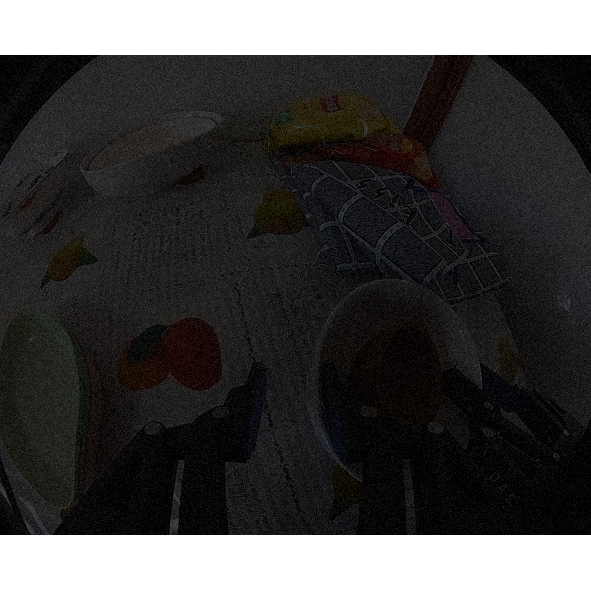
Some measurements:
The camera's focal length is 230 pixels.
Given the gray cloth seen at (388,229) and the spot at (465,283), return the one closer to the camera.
The gray cloth seen at (388,229) is in front.
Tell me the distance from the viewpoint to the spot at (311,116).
222 millimetres, roughly.
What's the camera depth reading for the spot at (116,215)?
The depth is 186 millimetres.
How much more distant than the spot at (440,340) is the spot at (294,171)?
Roughly 68 millimetres.
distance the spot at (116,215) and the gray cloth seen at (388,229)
280 millimetres or so.
